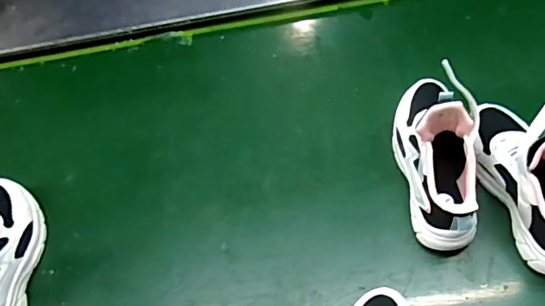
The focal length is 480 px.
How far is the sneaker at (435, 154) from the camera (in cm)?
61.4
